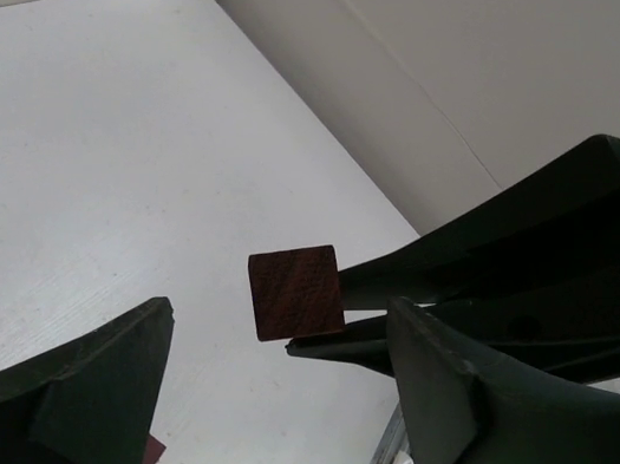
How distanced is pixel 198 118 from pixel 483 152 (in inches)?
17.61

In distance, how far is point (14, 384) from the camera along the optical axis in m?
0.08

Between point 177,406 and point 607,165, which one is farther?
point 177,406

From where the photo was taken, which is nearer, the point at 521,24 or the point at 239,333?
the point at 239,333

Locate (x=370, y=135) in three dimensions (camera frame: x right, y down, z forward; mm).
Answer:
(107, -171, 834)

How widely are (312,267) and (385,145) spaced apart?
2.321 ft

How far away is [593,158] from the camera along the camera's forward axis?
0.483 feet

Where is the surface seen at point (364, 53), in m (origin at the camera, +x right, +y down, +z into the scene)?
(0.088, -0.290, 0.770)

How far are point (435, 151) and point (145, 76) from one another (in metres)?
0.47

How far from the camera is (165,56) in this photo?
65.8cm

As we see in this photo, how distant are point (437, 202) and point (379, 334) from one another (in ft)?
2.33

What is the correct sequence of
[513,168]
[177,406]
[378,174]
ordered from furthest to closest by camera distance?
[378,174]
[513,168]
[177,406]

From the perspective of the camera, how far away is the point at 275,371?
0.53 m

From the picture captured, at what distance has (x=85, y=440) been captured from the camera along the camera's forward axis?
87mm

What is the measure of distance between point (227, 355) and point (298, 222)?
0.23 meters

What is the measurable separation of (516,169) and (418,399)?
713mm

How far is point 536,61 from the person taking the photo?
0.66 meters

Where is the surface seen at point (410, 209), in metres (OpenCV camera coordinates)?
(0.183, -0.040, 0.855)

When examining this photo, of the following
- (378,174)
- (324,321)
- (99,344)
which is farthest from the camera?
(378,174)

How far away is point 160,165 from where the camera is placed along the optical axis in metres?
0.57

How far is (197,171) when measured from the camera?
0.60 m

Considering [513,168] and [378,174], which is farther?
[378,174]

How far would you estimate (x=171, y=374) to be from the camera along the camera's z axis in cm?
45.9
